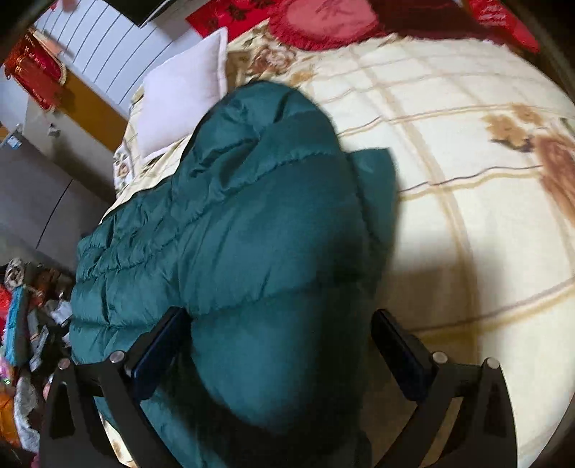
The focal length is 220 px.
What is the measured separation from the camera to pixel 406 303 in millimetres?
99

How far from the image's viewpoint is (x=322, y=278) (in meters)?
0.080

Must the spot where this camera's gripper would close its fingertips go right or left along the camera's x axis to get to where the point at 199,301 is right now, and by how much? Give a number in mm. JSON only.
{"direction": "left", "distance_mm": 41}

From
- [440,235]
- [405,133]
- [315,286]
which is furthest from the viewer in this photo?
[405,133]

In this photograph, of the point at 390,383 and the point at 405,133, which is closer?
the point at 390,383

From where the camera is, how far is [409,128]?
148mm

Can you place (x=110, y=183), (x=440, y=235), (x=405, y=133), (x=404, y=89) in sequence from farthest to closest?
(x=110, y=183)
(x=404, y=89)
(x=405, y=133)
(x=440, y=235)

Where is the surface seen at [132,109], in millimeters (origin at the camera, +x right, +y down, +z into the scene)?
(-657, -616, 692)

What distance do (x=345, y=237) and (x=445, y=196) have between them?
0.088m

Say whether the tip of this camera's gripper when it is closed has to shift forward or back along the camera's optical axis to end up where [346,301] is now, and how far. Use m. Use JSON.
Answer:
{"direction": "back", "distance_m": 0.051}

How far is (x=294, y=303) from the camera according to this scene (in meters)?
0.078

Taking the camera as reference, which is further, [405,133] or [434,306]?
[405,133]

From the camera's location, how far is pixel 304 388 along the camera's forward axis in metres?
0.062

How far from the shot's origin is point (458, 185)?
0.346 ft

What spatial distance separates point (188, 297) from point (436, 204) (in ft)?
0.521

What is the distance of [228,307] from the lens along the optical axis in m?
0.093

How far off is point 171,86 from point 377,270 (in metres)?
0.734

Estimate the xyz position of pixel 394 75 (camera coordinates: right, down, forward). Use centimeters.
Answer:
(15.8, -23.0, 19.8)

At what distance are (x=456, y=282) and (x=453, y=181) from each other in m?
0.070

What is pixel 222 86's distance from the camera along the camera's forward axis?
19.70 inches

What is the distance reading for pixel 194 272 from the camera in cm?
11.4

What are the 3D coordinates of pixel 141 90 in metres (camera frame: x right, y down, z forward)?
(-0.600, -0.684, 0.645)

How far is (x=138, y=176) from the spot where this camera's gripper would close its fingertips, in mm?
808

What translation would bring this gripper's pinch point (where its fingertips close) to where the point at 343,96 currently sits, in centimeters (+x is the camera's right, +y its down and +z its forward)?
(8.2, -22.6, 9.5)

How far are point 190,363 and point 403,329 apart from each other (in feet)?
0.319

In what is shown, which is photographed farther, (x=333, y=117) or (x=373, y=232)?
(x=333, y=117)

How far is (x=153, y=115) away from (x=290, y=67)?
0.469 metres
